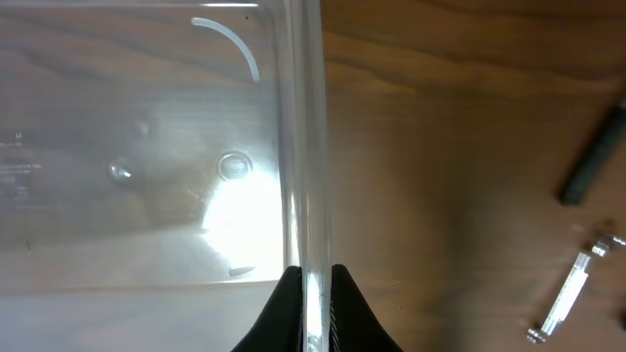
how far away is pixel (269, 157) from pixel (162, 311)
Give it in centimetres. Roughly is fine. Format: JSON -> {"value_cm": 17}
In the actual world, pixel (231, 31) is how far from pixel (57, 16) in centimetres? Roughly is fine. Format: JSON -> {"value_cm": 8}
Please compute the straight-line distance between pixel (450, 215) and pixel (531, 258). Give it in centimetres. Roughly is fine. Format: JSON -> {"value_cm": 11}
